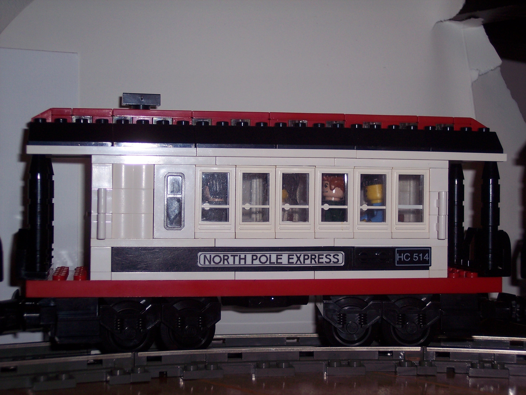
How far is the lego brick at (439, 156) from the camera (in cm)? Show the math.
Opposite edges: (356, 153), (506, 158)
True span ≈ 6.1 cm
Apparent span = sqrt((506 - 356)^2 + (158 - 153)^2) = 150 px
Focal length ≈ 990 px
Distance = focal length * true span / apparent span = 990 * 6.1 / 150 = 40.3 cm
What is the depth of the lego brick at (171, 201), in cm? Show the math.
Opposite edges: (174, 164), (174, 238)
True span ≈ 2.9 cm
Apparent span = 238 - 164 = 74 px
Distance = focal length * true span / apparent span = 990 * 2.9 / 74 = 38.8 cm
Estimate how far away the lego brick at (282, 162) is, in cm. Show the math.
Opposite edges: (215, 160), (334, 162)
True span ≈ 4.8 cm
Apparent span = sqrt((334 - 215)^2 + (162 - 160)^2) = 119 px
Distance = focal length * true span / apparent span = 990 * 4.8 / 119 = 39.9 cm
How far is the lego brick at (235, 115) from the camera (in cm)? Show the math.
Opposite edges: (192, 115), (269, 116)
True span ≈ 3.2 cm
Apparent span = sqrt((269 - 192)^2 + (116 - 115)^2) = 77 px
Distance = focal length * true span / apparent span = 990 * 3.2 / 77 = 41.1 cm
